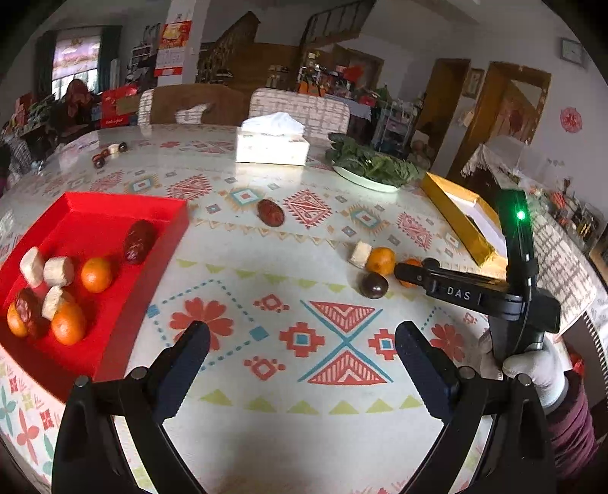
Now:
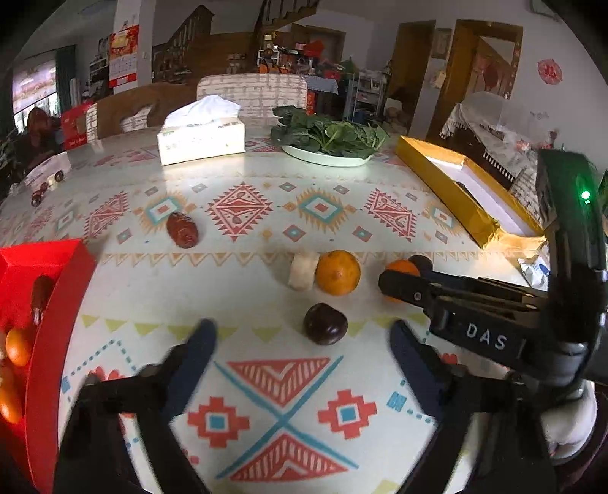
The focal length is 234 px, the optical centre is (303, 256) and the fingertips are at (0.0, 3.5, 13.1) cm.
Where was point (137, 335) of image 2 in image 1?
[236, 278]
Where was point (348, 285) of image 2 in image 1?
[388, 268]
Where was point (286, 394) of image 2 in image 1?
[348, 325]
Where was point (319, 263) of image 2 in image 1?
[371, 251]
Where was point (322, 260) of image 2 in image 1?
[373, 250]
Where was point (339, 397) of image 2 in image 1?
[380, 333]
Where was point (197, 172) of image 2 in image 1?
[268, 174]
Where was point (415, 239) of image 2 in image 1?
[430, 251]
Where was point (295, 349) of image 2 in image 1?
[354, 299]
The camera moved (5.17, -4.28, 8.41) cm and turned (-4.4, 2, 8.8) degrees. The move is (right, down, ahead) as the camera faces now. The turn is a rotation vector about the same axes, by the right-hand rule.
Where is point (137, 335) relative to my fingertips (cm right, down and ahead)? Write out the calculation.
Same point in image 1: (236, 278)
Lens distortion: too large to triangulate
Estimated depth ≈ 13.0 cm
Right of the camera ≈ -11.9 cm
Down from the camera ≈ 5.7 cm
Offset = (right, down, depth) − fingertips = (-11.9, 5.7, 13.0) − (0.0, 3.5, 13.1) = (-11.9, 2.2, -0.1) cm
Between the fingers? no
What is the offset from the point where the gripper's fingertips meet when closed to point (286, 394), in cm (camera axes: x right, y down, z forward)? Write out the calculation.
Same point in image 1: (348, 325)
Lens distortion: too large to triangulate
Estimated depth ≈ 12.3 cm
Right of the camera ≈ -1.0 cm
Down from the camera ≈ 8.3 cm
Offset = (right, down, depth) − fingertips = (-1.0, 8.3, 12.3) − (0.0, 3.5, 13.1) = (-1.0, 4.8, -0.8) cm
Between the fingers? no
